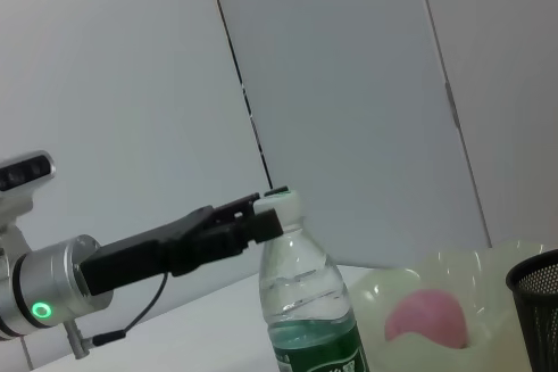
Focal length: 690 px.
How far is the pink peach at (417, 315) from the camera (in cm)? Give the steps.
Real size ≈ 5.7 cm
Opposite edges: (392, 312), (464, 321)
Apparent size = √((464 − 392)² + (321 − 312)²) = 73 px
Distance from the camera = focal length × real size / apparent size = 690 × 5.7 / 73 = 53.9 cm
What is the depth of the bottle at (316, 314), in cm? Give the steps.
Real size ≈ 5.6 cm
Opposite edges: (269, 328), (350, 305)
Apparent size = √((350 − 269)² + (328 − 305)²) = 84 px
Distance from the camera = focal length × real size / apparent size = 690 × 5.6 / 84 = 46.0 cm
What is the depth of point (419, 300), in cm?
57.0
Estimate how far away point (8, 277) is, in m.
0.52
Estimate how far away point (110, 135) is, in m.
0.95
